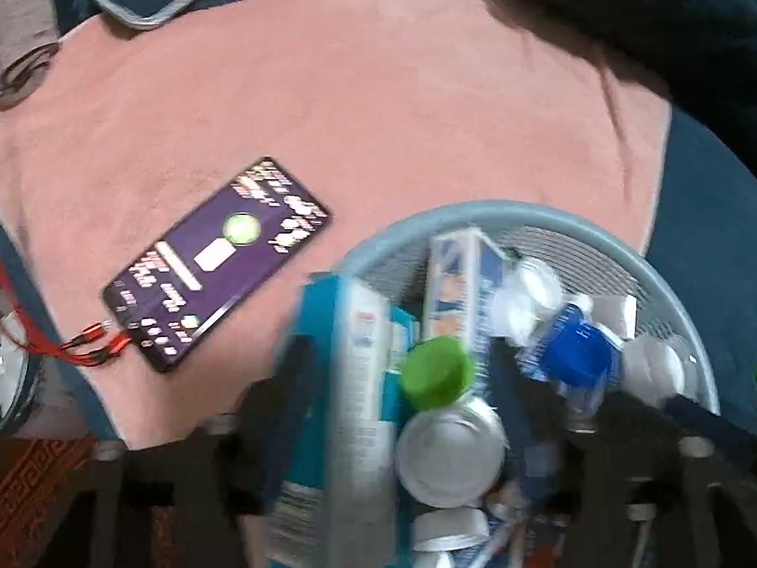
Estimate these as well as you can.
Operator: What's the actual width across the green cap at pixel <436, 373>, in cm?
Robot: Around 3.1 centimeters.
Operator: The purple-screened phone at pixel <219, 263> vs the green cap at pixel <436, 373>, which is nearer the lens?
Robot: The green cap.
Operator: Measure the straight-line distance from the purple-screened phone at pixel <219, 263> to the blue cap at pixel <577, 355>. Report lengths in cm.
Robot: Around 20.5 centimeters.
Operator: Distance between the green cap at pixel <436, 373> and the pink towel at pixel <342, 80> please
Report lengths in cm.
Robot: Around 26.9 centimeters.
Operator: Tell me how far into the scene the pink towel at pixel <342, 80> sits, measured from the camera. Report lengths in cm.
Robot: Around 33.0 centimeters.
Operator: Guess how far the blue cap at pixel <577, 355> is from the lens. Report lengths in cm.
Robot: Around 16.5 centimeters.
